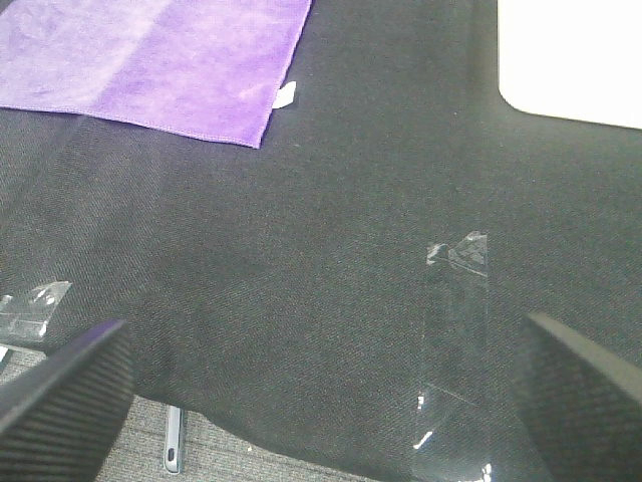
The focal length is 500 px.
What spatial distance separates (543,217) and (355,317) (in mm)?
169

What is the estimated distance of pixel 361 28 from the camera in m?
0.517

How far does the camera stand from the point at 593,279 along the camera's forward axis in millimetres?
361

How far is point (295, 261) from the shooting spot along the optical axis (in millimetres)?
366

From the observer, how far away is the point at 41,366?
9.4cm

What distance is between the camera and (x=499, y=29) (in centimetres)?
51.5

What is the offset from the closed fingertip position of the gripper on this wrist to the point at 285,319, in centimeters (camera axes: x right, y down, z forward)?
(-2.5, 3.4, 22.0)

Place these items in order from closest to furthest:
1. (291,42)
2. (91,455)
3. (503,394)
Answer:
(91,455), (503,394), (291,42)

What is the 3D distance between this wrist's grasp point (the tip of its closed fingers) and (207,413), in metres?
0.216

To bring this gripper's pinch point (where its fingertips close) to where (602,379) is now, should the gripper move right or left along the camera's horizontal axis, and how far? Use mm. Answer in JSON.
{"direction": "right", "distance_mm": 48}

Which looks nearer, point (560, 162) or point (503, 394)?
point (503, 394)

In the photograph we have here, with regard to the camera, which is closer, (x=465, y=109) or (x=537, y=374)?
(x=537, y=374)

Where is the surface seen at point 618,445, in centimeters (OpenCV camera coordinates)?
(4.9, 3.7, 8.4)

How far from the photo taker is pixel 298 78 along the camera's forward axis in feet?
1.561

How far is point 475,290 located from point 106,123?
33.9 centimetres

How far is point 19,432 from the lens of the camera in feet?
0.253

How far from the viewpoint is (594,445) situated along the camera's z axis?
0.298 feet

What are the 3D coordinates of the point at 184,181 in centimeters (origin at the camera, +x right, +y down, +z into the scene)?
(-11.1, -3.5, 40.8)

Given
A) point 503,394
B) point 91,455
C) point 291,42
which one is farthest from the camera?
point 291,42

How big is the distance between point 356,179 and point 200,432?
0.740 metres

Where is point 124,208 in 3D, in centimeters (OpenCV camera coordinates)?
(-15.3, -1.2, 39.2)

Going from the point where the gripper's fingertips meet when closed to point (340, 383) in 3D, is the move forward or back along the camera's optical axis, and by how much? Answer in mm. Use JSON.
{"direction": "forward", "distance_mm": 197}

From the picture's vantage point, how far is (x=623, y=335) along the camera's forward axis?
33.8 centimetres

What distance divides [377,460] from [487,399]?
0.078 m

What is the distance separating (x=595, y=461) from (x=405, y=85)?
41.8cm

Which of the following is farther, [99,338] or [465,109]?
[465,109]

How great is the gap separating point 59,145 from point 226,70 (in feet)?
0.533
